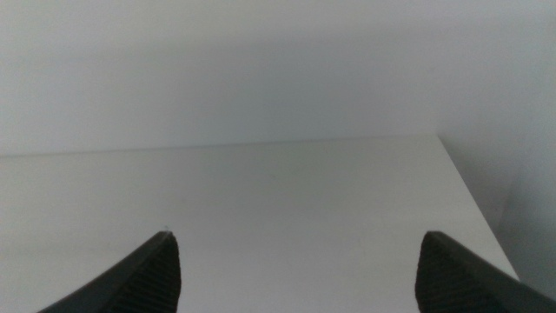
does point (501, 228) exceed 110 cm in distance from the camera
=> No.
I need to know: is point (88, 299) over 10 cm from the camera?
=> No.
From this vantage point, how far off is the bare table seen at (261, 191) in cm?
=> 55.2
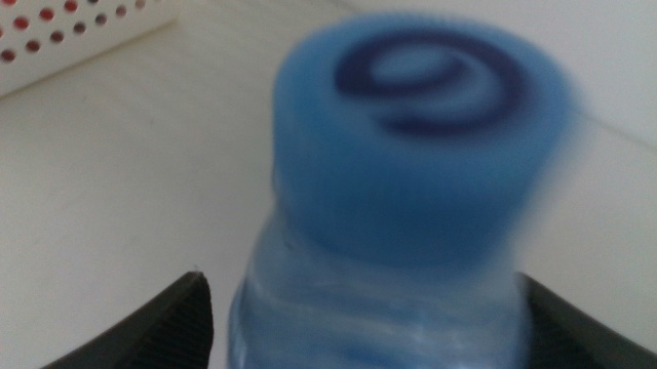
does the bottle seen at (412, 154) exceed 40 cm in distance from the camera
=> No.
I need to know: is point (50, 265) over 40 cm from the camera?
=> No.
From this vantage point, how far off is point (639, 191) in cm?
=> 25.6
